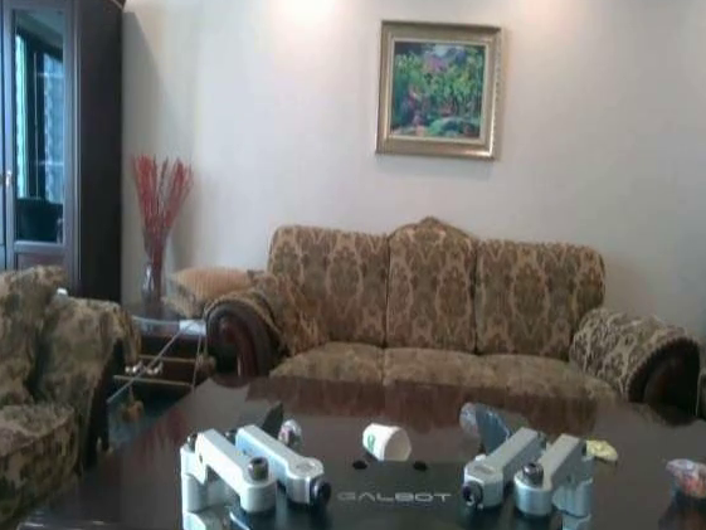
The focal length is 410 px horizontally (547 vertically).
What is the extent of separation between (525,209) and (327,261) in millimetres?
1372

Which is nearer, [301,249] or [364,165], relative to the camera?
[301,249]

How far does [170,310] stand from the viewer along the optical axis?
2.599 metres

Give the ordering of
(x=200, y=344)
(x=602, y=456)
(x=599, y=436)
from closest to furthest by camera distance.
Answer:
(x=602, y=456) → (x=599, y=436) → (x=200, y=344)

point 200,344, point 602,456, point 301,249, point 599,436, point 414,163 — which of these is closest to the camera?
point 602,456

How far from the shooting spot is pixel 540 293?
2.416 m

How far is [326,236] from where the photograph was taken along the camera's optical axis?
2.607 metres

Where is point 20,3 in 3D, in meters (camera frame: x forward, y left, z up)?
(2.571, 2.042, 1.204)

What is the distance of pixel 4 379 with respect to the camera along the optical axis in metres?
1.310

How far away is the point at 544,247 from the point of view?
250.6 cm

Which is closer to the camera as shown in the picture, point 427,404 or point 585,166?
point 427,404

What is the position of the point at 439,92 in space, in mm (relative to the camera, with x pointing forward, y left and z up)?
(2798, -591, 883)

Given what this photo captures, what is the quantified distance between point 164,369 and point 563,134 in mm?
2694

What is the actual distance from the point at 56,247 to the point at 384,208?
2.109 metres

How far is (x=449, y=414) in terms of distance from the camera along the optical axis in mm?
1263

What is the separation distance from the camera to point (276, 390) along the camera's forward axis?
141.0cm

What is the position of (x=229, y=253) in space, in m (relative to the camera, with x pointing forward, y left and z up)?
(2.928, 0.879, 0.062)

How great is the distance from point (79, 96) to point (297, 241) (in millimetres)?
1496

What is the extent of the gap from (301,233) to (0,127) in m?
1.932

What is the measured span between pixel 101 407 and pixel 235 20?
2197 millimetres

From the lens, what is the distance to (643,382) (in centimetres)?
180.1

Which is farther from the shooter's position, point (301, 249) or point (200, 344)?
point (301, 249)

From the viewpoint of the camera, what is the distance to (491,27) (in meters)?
2.741
